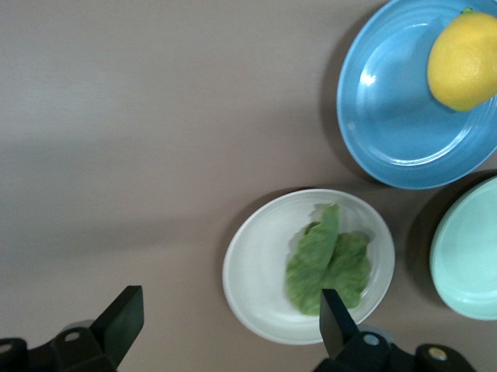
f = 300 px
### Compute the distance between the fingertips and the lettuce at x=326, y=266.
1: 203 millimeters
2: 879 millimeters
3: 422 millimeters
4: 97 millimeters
1

